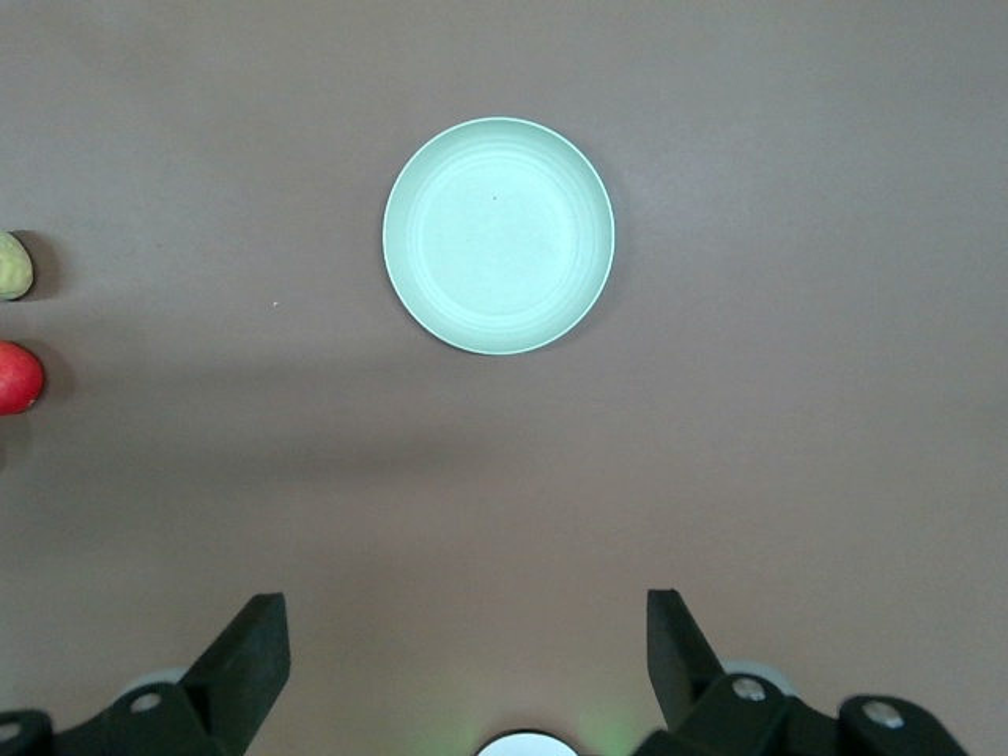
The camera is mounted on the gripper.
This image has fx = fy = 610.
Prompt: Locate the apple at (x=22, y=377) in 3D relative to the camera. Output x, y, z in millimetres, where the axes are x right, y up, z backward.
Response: (-482, 3, -600)

